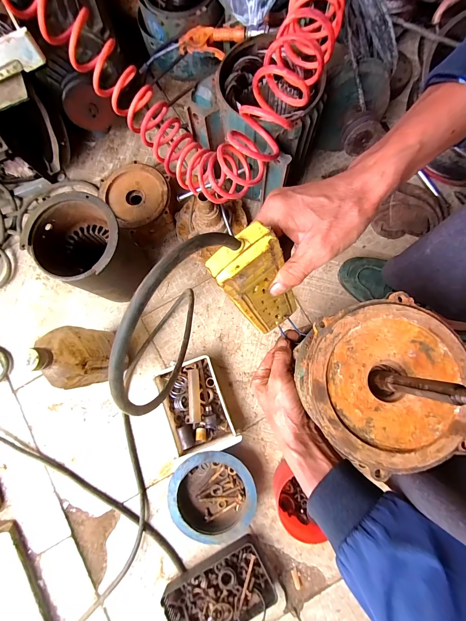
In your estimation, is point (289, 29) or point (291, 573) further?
point (291, 573)

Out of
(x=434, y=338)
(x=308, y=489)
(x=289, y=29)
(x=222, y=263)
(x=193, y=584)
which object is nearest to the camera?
(x=222, y=263)

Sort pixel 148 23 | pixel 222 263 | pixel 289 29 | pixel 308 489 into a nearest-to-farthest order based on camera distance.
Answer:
1. pixel 222 263
2. pixel 308 489
3. pixel 289 29
4. pixel 148 23

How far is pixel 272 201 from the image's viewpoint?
22.8 centimetres

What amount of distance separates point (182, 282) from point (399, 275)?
398mm

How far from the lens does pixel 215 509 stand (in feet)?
1.64

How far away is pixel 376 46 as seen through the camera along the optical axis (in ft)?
1.46

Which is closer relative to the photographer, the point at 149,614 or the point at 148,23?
the point at 149,614

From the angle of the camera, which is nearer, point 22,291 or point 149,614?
point 149,614

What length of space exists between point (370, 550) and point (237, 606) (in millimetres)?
387

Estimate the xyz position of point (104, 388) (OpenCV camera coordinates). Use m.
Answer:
(-0.261, 0.159, 0.550)

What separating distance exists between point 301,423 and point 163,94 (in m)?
0.79

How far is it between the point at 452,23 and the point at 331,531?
813 mm

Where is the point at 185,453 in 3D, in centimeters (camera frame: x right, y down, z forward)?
(-8.6, 25.9, 49.2)

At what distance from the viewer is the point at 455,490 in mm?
215

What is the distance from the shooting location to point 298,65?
15.64 inches

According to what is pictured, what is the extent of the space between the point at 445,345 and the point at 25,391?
0.72 metres

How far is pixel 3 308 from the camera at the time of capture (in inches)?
23.55

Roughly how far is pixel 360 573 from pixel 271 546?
347 mm

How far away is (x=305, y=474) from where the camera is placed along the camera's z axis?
28.3cm

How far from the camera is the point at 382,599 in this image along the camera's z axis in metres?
0.21

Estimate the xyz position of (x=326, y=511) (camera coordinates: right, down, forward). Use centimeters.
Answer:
(9.0, 19.4, 26.2)

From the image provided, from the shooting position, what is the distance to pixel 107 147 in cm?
64.7
